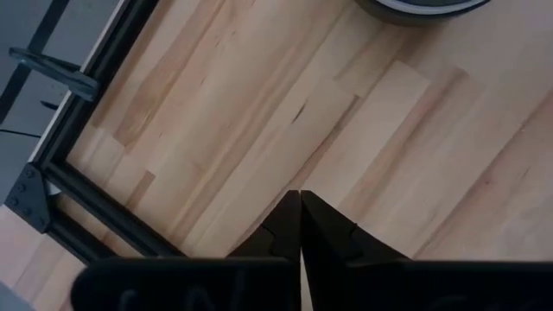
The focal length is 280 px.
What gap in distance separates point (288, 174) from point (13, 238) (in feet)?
1.180

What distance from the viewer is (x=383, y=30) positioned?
11.03 inches

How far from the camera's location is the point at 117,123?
1.065 ft

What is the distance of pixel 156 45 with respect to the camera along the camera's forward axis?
0.313m

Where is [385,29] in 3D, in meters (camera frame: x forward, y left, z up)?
(0.280, -0.108, 0.129)

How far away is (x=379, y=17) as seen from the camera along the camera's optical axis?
261 millimetres

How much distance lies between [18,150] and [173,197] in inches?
57.16

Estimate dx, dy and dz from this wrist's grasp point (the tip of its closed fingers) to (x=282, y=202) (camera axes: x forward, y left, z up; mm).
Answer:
(-17, 9, 4)

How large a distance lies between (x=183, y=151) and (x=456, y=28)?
12.17 inches

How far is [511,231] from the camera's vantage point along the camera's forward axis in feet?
0.904

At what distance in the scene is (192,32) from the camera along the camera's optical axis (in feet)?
1.005

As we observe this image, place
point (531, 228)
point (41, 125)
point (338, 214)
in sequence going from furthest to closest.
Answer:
1. point (41, 125)
2. point (531, 228)
3. point (338, 214)

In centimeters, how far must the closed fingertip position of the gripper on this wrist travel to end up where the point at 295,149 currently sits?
19.1

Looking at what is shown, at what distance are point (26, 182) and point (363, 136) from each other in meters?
0.383

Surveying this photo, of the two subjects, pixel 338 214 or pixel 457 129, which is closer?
pixel 338 214

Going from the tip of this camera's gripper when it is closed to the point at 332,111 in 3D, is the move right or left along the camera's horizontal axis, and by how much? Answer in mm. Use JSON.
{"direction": "right", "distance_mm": 46}

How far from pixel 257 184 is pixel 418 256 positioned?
7.25 inches

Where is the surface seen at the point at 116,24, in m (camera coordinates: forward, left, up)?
(0.299, 0.175, 0.145)

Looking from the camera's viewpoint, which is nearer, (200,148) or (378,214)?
(378,214)

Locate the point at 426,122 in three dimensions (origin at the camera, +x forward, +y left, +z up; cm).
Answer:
(28.0, -14.9, 3.6)

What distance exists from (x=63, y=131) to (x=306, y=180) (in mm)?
282

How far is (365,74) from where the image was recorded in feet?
0.934

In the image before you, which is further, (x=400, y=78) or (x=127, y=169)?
(x=127, y=169)

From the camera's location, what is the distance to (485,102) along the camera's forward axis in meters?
0.272

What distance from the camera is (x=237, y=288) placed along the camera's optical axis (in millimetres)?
34

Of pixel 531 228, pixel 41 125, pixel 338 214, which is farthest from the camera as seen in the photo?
pixel 41 125

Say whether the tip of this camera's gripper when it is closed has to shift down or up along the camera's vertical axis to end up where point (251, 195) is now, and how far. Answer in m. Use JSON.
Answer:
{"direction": "down", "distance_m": 0.022}
